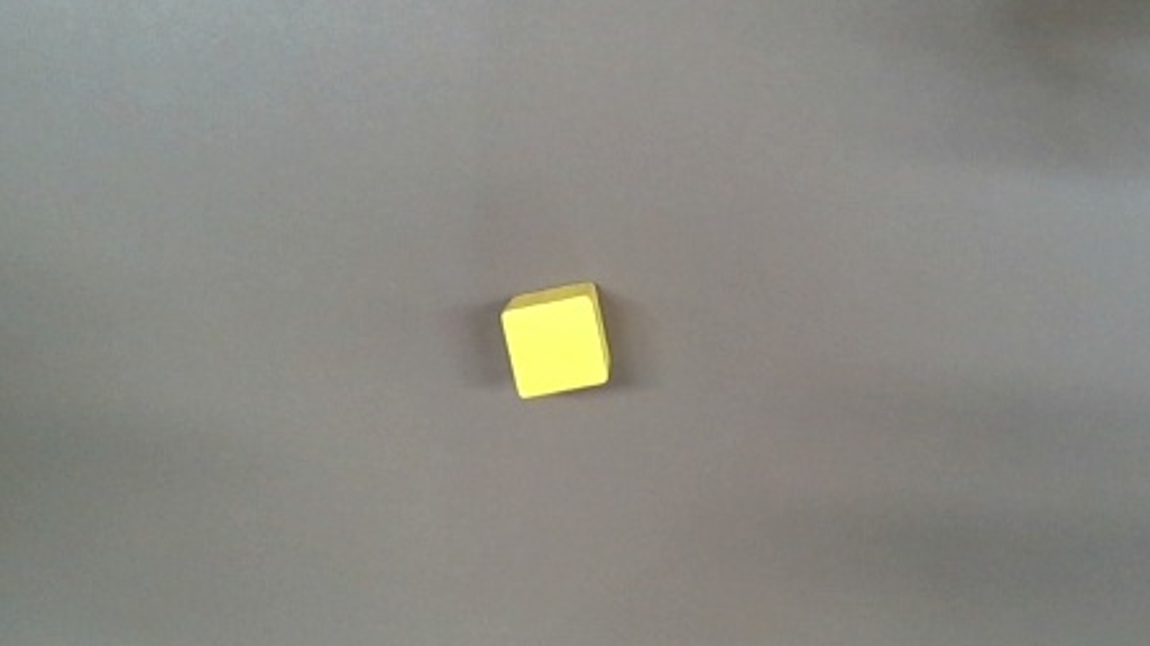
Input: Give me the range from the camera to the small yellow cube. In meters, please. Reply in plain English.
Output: The camera is 0.524 m from the small yellow cube.
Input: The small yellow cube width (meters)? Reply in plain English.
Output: I'd say 0.052 m.
